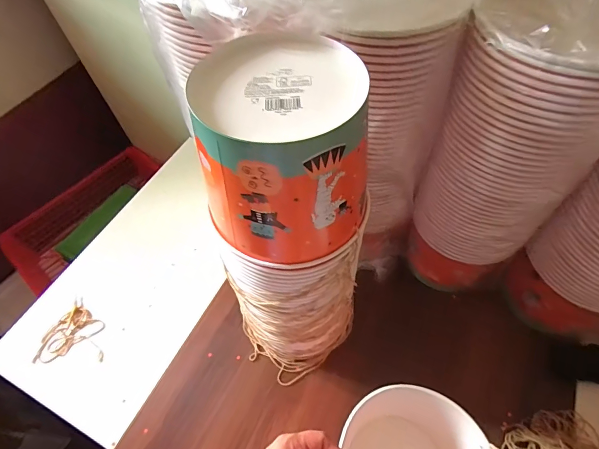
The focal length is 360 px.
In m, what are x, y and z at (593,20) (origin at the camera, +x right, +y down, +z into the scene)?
(0.259, -0.180, 0.319)

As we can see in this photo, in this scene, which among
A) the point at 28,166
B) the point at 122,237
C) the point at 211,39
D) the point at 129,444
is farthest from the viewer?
the point at 28,166

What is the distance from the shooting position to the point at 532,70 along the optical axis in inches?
10.94

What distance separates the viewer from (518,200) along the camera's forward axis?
383mm

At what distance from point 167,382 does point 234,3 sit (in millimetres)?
519

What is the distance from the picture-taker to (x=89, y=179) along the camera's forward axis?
109.3 cm

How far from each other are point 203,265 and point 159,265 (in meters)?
0.09

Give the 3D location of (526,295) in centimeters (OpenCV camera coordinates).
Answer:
(34.6, 10.8, 55.2)

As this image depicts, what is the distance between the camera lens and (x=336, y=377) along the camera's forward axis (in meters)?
0.54

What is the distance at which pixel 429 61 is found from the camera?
32.4 centimetres

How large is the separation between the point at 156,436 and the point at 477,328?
0.52 m

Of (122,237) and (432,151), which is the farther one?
(122,237)

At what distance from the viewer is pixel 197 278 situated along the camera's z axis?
66.3 centimetres

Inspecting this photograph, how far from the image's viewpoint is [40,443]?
100.2 cm

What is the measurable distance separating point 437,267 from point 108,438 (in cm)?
54.5

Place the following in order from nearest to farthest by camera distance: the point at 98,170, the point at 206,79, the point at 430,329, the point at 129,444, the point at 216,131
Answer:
the point at 216,131
the point at 206,79
the point at 129,444
the point at 430,329
the point at 98,170

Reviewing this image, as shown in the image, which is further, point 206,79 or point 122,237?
point 122,237

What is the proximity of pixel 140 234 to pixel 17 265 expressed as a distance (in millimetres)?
597

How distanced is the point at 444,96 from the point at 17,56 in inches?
46.83

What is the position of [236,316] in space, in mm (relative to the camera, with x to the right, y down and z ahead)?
(-105, 153, 603)

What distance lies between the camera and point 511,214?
15.77 inches

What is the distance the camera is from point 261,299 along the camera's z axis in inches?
15.50

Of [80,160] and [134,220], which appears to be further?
[80,160]
